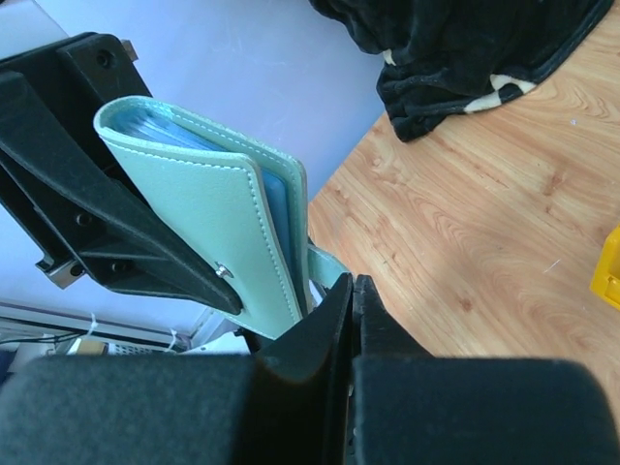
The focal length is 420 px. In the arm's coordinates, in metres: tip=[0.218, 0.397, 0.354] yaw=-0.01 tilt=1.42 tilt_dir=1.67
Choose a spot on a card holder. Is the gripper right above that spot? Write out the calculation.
Card holder: pixel (222, 186)
Spot straight below the gripper: (574, 395)
Error right in the image ≈ -0.011 m
Error up in the image ≈ 0.016 m
Image right, in the arm's axes = (cos(yaw), sin(yaw)) = (cos(-0.01), sin(-0.01)) = (1.000, -0.010)
Image up, in the arm's axes = (-sin(yaw), cos(yaw)) = (0.010, 1.000)
Move = error right · image right + error up · image up = -0.011 · (1.000, -0.010) + 0.016 · (0.010, 1.000) = (-0.011, 0.016) m
Goal = tip + move = (0.218, 0.397) + (-0.011, 0.016) = (0.207, 0.413) m
Length of the move = √((-0.011)² + 0.016²) = 0.019 m
Lined up (within 0.02 m)? 0.019 < 0.02, so yes
